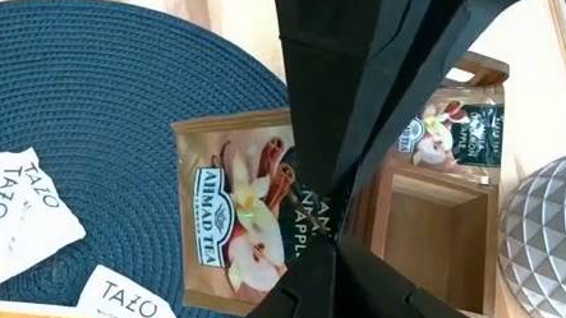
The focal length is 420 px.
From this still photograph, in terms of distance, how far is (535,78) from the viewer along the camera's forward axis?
34.7 cm

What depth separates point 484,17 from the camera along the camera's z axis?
92 mm

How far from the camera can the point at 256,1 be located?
32.8 cm

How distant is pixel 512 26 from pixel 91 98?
34.9cm

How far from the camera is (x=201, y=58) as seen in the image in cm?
30.2

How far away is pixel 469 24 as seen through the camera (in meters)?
0.09

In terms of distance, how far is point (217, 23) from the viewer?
0.32m

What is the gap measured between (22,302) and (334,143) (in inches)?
8.80

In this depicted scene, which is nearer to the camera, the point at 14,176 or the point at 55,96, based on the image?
the point at 14,176

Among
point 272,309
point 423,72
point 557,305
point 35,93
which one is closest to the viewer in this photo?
point 272,309

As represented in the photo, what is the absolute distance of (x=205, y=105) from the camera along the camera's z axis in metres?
0.29

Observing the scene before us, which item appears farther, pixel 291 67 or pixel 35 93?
pixel 35 93

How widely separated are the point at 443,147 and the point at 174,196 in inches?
6.84

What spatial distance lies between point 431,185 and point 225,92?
153mm

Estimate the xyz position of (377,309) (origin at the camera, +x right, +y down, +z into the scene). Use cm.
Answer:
(1.5, 2.4, 6.5)

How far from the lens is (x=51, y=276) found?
239mm

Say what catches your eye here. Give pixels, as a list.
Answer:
- tan-brown tea sachet (234, 210)

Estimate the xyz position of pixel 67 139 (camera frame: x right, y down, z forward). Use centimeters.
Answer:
(-13.7, -1.2, 26.8)
